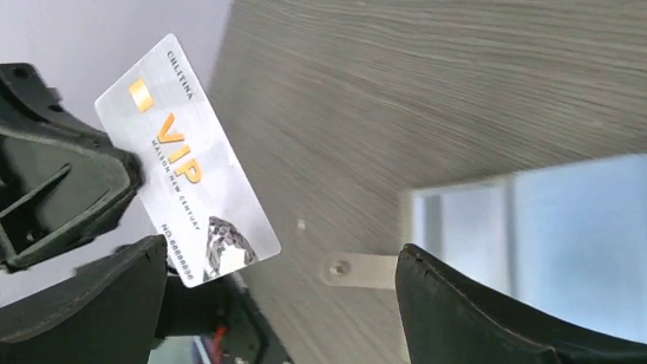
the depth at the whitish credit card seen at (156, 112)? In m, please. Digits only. 0.171
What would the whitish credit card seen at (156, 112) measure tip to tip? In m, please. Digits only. 0.084
